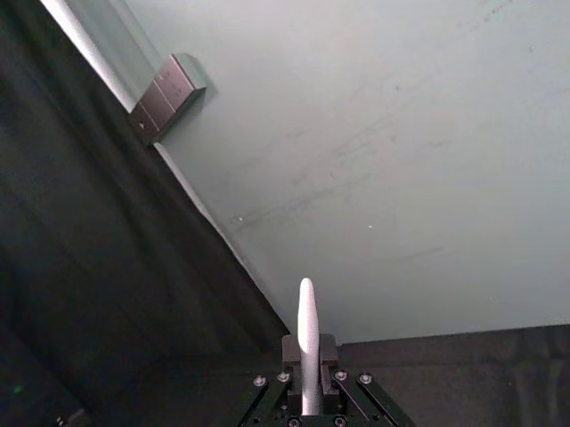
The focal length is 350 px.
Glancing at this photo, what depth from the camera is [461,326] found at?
0.712 meters

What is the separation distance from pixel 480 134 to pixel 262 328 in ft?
2.342

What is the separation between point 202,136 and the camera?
2.752 feet

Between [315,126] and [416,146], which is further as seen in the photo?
[315,126]

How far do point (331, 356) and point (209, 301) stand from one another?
33.65 inches

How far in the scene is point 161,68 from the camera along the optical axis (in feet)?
2.474

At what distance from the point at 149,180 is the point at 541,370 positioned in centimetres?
86.6

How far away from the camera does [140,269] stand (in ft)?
2.926

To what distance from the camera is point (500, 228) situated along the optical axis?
0.586 m

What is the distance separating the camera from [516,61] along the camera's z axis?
476mm

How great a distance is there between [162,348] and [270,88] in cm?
69.6

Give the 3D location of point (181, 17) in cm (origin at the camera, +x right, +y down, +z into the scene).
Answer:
(-21.1, -40.4, 71.1)

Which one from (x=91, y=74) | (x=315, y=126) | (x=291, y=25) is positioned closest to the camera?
(x=291, y=25)

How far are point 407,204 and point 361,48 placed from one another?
0.934ft

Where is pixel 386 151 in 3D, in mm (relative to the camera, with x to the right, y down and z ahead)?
(182, -112, 627)

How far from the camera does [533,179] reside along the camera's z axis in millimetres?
530

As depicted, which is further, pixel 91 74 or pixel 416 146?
pixel 91 74

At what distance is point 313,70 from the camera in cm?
62.5

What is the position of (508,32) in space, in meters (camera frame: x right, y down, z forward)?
(0.300, -0.244, 0.465)

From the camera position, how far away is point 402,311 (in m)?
0.771

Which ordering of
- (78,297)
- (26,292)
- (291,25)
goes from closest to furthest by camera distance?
1. (291,25)
2. (26,292)
3. (78,297)

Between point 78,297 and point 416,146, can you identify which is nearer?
point 416,146

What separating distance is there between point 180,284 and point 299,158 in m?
0.475
